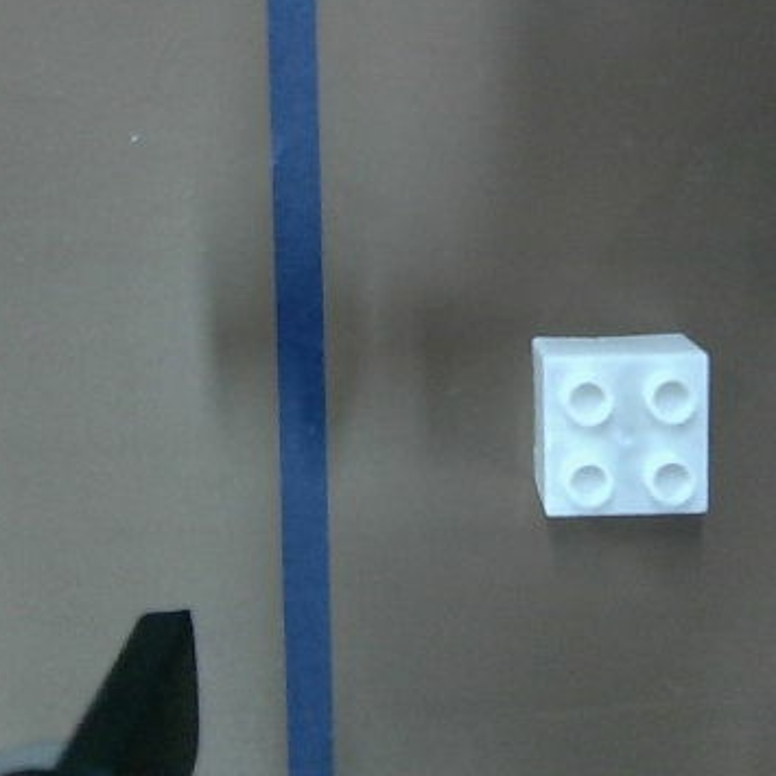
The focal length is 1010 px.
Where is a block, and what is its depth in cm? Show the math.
Position in the image: (617, 403)
Opposite edges: (620, 337), (620, 514)
Size in pixels = 514 - 337 = 177 px
Physical size ≈ 3.4 cm
Depth = focal length × physical size / size in pixels = 1010 × 3.4 / 177 = 19.4 cm
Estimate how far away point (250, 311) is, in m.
0.207
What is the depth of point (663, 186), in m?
0.205
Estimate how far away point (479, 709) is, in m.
0.218
